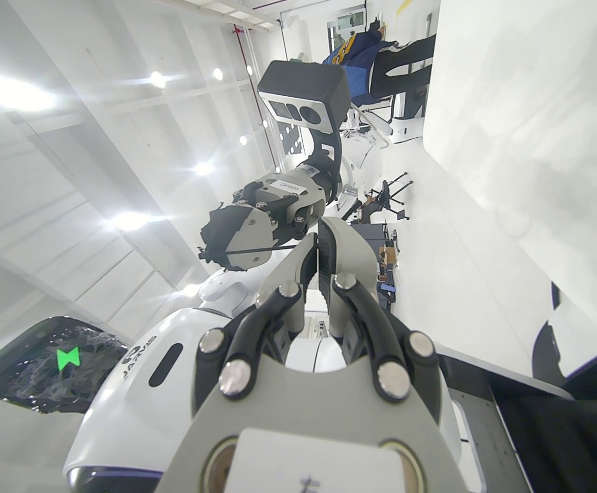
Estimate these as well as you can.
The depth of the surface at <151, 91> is 3.5 meters.
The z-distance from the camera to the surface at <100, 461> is 0.3 meters.
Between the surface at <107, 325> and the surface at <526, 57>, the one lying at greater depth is the surface at <107, 325>.
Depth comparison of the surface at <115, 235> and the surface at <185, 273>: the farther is the surface at <185, 273>.
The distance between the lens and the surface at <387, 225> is 4.8 meters.
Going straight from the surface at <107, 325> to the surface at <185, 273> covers 1.4 meters.
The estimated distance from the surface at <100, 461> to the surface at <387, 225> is 4.9 meters.
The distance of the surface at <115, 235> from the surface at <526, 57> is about 4.6 meters.
